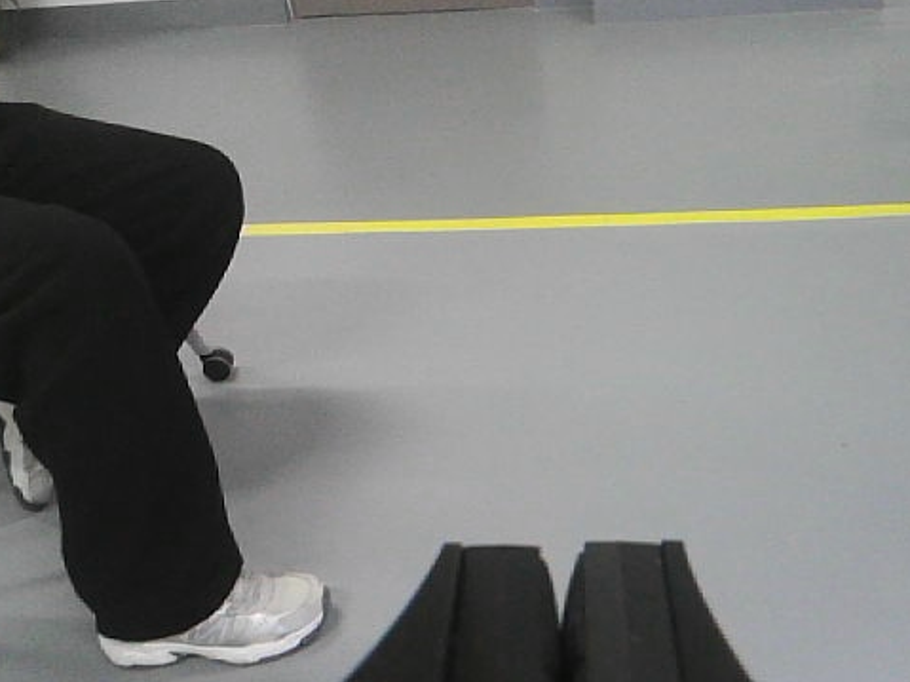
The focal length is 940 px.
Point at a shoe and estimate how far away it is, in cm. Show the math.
Position in the image: (266, 618)
Edges: (142, 666), (321, 587)
Size in the image = √((321 - 142)² + (666 - 587)²) = 196 px
Actual size ≈ 23.4 cm
Depth = focal length × actual size / size in the image = 940 × 23.4 / 196 = 112.2 cm
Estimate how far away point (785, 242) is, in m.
1.90
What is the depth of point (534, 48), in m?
3.04
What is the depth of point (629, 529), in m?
1.29
